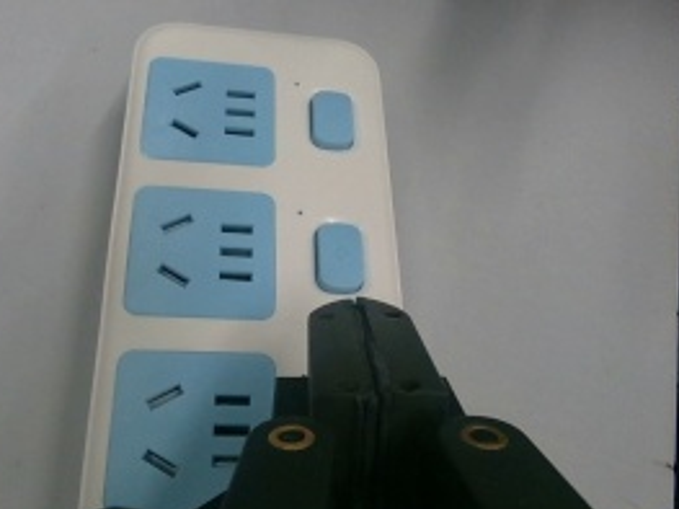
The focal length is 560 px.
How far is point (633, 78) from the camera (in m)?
0.221
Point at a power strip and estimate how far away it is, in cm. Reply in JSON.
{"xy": [254, 238], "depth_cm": 13.6}
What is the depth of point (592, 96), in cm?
21.4
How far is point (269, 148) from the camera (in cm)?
14.7
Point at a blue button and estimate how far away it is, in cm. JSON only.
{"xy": [336, 238], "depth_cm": 13.9}
